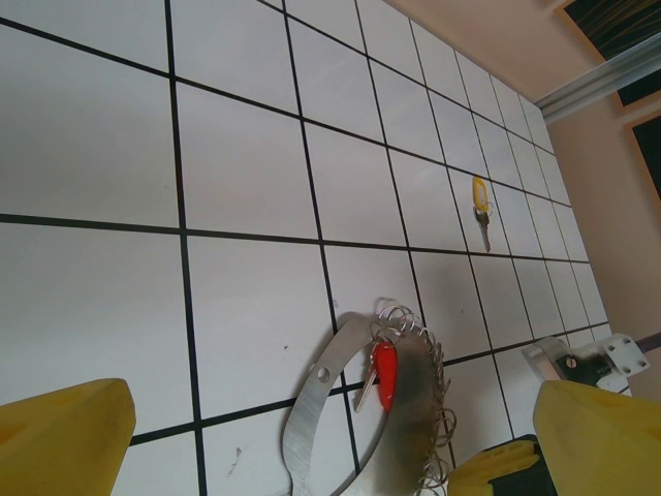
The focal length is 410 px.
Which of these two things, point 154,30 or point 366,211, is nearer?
point 154,30

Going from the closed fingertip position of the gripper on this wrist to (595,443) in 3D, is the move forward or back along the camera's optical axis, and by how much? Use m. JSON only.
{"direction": "back", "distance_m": 0.019}

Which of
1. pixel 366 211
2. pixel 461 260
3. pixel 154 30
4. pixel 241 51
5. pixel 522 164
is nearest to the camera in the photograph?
pixel 154 30

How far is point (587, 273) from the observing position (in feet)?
2.145

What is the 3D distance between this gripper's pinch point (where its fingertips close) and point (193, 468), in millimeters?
137

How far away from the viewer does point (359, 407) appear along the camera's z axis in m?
0.268

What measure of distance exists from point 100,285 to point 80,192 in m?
0.046

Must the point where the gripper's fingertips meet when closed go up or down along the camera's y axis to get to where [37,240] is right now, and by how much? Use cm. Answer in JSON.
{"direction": "up", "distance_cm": 3.9}

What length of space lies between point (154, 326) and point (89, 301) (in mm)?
31

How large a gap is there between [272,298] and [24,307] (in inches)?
4.85

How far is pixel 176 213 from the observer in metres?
0.224

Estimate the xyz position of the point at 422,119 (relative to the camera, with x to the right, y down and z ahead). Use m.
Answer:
(0.102, -0.141, 0.440)

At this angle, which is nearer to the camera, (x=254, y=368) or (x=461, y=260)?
(x=254, y=368)

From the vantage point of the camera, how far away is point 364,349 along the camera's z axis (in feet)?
0.939

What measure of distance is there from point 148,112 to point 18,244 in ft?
0.329

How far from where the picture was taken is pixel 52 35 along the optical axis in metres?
0.208

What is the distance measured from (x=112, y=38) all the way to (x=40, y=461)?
0.236 meters

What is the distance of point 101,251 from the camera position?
0.194 meters

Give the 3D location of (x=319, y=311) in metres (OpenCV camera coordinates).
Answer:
(-0.006, 0.040, 0.271)

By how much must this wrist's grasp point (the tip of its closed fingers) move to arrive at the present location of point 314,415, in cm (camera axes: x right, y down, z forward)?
(-1.0, 6.5, 15.0)

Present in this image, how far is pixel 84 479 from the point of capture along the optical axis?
3.08 inches

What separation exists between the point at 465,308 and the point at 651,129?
58.6cm

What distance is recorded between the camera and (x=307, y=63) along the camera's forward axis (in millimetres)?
338

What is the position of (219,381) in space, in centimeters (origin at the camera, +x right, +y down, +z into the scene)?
(-5.7, 6.9, 21.3)

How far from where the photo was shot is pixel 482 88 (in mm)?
586

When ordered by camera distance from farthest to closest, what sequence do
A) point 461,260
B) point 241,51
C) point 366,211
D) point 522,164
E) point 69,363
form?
point 522,164
point 461,260
point 366,211
point 241,51
point 69,363

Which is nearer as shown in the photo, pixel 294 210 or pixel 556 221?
pixel 294 210
